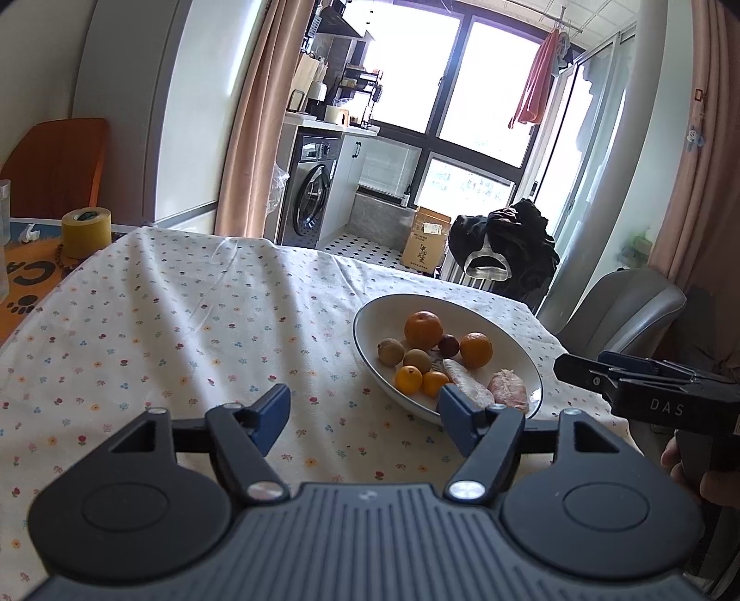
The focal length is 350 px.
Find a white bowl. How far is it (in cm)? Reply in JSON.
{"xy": [381, 320], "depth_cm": 36.7}
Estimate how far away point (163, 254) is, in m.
0.41
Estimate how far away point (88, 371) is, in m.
0.21
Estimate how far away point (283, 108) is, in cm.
110.0
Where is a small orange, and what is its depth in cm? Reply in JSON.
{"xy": [407, 380], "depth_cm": 29.8}
